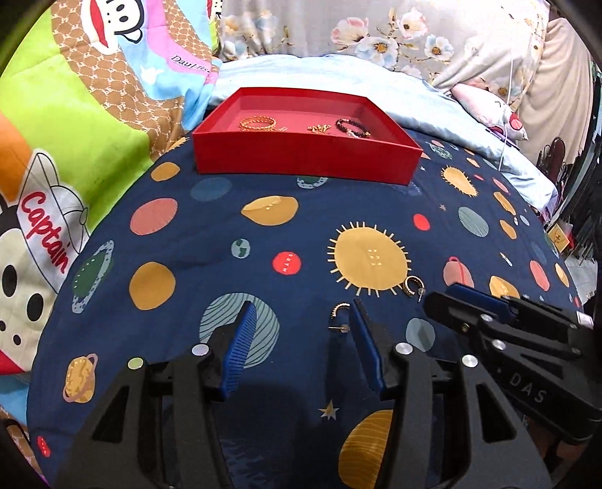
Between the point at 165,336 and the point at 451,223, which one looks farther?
the point at 451,223

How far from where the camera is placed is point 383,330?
3.57 inches

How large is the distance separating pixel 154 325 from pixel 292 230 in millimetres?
123

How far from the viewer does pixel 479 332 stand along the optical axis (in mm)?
84

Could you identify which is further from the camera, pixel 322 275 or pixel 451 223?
pixel 451 223

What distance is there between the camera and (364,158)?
0.22 m

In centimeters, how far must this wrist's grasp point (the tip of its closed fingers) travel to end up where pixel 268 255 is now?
4.9

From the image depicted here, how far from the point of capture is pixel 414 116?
0.39 meters

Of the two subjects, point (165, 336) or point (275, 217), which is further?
point (275, 217)

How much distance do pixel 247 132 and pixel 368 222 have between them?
0.14m

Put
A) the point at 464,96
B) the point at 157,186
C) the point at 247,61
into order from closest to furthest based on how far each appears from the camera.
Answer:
the point at 157,186
the point at 247,61
the point at 464,96

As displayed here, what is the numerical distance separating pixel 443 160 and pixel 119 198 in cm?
47.8

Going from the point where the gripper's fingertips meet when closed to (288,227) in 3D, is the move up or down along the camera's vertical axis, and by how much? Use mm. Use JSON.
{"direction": "up", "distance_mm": 48}

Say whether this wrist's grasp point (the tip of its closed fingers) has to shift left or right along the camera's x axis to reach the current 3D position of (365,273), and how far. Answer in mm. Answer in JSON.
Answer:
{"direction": "right", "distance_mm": 47}

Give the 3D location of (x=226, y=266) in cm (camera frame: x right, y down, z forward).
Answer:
(-5.2, 1.4, 15.3)

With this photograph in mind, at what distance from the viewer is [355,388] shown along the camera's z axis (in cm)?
10.8

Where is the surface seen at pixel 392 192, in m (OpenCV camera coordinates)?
(0.097, -0.057, 0.231)

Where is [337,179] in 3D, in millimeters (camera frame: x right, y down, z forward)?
(38, -69, 237)

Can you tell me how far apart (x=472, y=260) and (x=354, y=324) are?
0.528 ft

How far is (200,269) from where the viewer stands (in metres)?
0.15

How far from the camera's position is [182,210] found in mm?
186

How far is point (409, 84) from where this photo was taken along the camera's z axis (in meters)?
0.83

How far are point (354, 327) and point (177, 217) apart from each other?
165mm

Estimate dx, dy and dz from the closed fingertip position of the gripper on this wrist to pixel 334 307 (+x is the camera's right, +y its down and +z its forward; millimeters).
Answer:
(21, 5, 12)

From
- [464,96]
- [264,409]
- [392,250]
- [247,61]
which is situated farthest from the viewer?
[464,96]

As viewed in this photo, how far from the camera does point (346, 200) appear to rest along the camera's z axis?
215 mm

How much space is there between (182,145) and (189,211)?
6.12 inches
